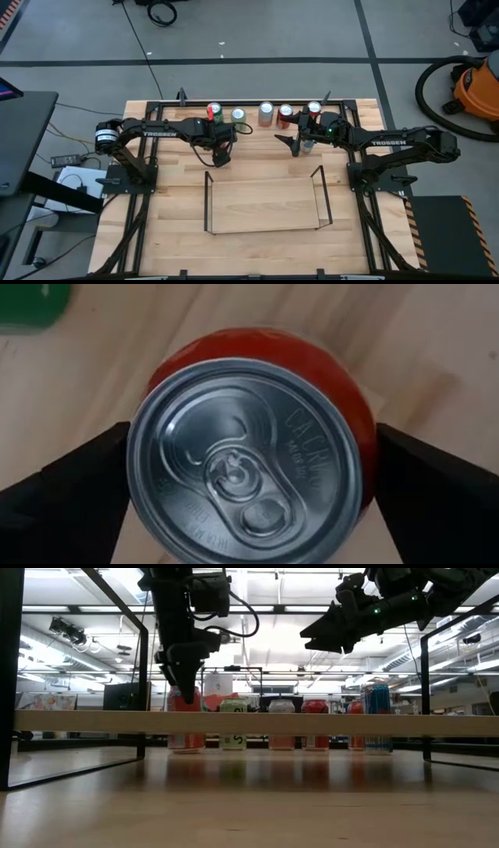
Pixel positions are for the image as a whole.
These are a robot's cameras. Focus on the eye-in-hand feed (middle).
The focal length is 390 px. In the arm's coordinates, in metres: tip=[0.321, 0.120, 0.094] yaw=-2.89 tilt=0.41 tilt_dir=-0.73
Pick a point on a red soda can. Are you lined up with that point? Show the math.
Red soda can: at (244, 469)
Going straight down, the gripper lands at: (252, 443)
Offset right in the image ≈ 0.002 m
Offset up in the image ≈ -0.001 m
Image right, in the arm's axes = (cos(yaw), sin(yaw)) = (cos(-2.89), sin(-2.89)) = (-0.969, -0.249)
Image up, in the arm's axes = (-sin(yaw), cos(yaw)) = (0.249, -0.969)
Move = offset right * image right + offset up * image up = 0.002 * (-0.969, -0.249) + (-0.001) * (0.249, -0.969) = (-0.002, 0.000) m
Goal = tip + move = (0.321, 0.120) + (-0.002, 0.000) = (0.319, 0.120) m
Length of the move = sqrt((-0.002)^2 + 0.000^2) = 0.002 m
Lined up (within 0.02 m)? 0.002 < 0.02, so yes
